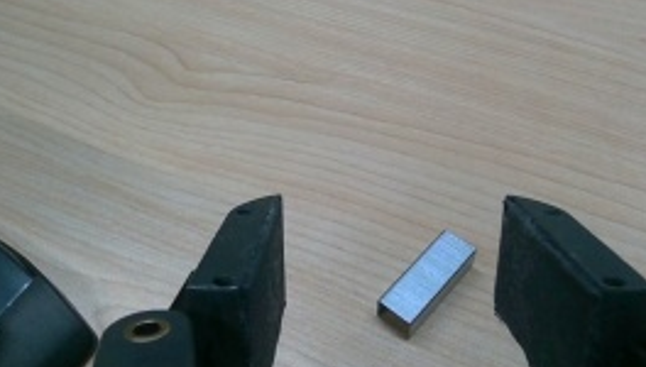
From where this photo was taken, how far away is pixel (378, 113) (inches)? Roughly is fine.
Its depth is about 9 inches.
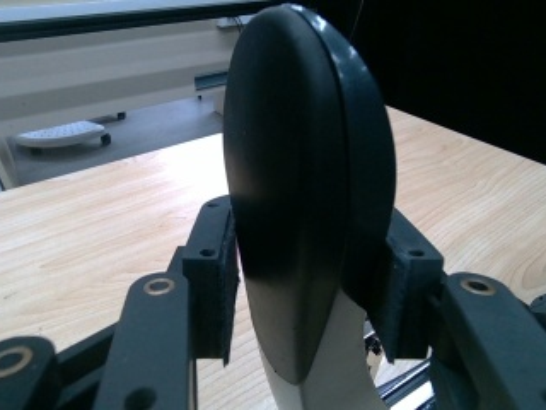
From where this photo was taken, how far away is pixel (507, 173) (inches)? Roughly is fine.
Its depth is about 21 inches.
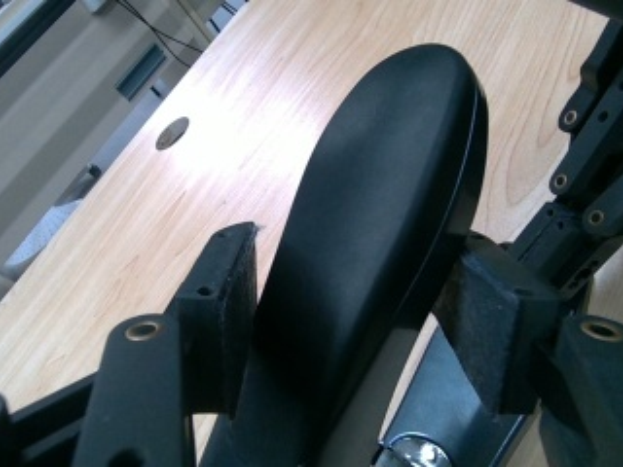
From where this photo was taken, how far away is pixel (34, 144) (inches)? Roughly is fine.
Its depth is about 50 inches.
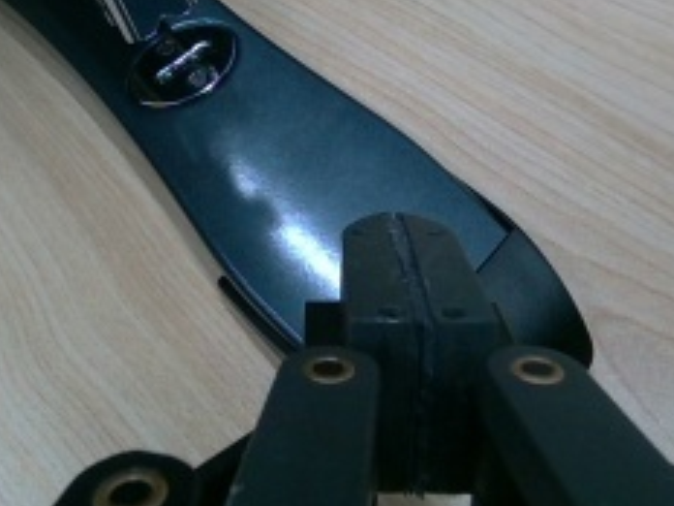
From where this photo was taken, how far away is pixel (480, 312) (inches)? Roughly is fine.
Its depth is about 3 inches.
